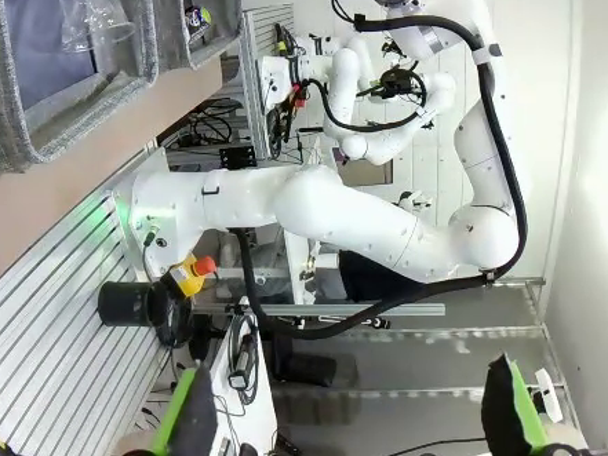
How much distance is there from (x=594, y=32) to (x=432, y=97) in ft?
6.046

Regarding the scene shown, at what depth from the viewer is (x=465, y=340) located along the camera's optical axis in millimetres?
3535

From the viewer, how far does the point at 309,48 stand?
2530mm

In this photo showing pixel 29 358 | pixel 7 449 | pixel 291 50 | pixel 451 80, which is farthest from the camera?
pixel 291 50

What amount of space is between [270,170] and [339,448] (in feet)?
8.275

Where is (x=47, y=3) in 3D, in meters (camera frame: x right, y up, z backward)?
(-0.271, 0.238, -0.444)

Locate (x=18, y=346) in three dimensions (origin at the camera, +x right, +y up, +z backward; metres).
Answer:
(-0.394, -0.159, -0.600)

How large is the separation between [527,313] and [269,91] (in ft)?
9.490

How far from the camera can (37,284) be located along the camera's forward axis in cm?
65.2

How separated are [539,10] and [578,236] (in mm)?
1669

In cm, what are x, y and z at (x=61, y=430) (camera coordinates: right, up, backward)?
(-38.0, -31.0, -67.1)

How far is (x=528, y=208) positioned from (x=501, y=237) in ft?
10.777

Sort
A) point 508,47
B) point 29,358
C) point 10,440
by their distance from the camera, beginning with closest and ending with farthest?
1. point 10,440
2. point 29,358
3. point 508,47

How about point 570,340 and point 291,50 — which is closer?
point 291,50

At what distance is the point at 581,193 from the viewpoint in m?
3.197

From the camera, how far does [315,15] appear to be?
133.23 inches

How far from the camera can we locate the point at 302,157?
2626 mm

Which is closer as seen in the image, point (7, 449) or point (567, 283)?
point (7, 449)

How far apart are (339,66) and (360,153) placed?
1.143 ft

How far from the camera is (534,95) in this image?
339.0 centimetres

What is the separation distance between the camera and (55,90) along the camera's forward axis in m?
0.480

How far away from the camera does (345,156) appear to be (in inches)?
77.13

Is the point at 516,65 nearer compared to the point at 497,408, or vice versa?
the point at 497,408
